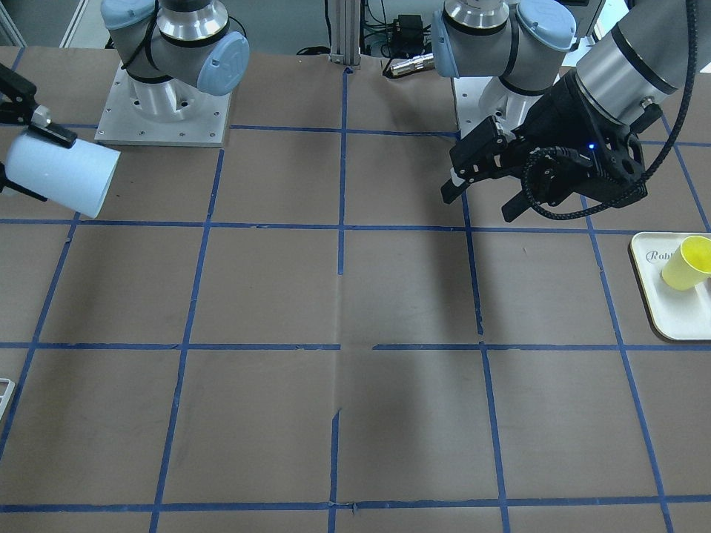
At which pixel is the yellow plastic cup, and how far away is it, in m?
(696, 258), 0.921 m
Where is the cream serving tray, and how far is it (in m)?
(692, 313), 0.907 m
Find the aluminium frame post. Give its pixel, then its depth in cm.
(345, 14), 109.3 cm
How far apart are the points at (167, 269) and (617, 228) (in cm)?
84.0
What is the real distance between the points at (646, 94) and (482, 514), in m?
0.588
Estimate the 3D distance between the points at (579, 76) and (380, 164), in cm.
63.2
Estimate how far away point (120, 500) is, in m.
0.722
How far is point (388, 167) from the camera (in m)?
1.048
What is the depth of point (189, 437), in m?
0.771
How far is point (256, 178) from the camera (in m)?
1.021
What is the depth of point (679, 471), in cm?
77.7
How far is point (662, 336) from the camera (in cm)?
88.1
